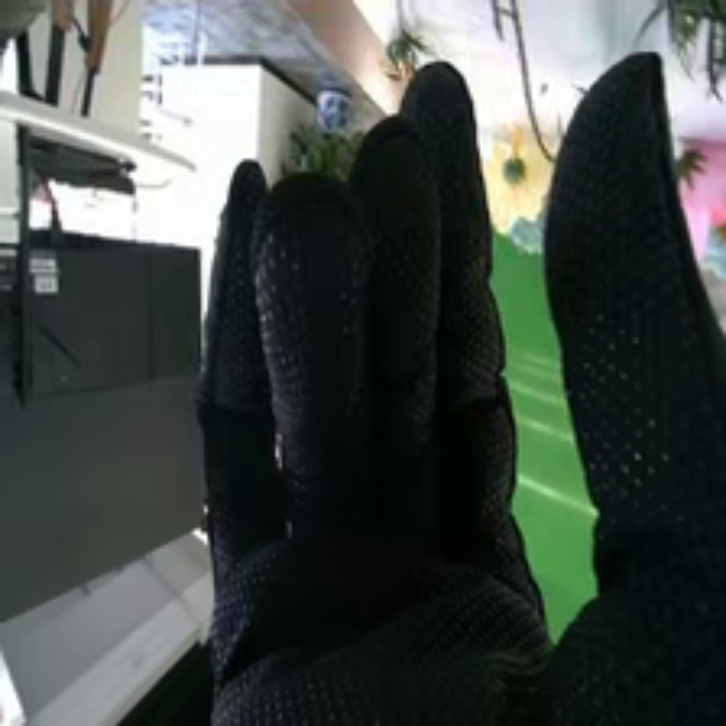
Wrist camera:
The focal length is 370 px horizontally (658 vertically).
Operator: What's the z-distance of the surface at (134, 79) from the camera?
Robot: about 209 cm
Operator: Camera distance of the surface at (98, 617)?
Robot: about 292 cm
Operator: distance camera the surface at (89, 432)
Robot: about 65 cm
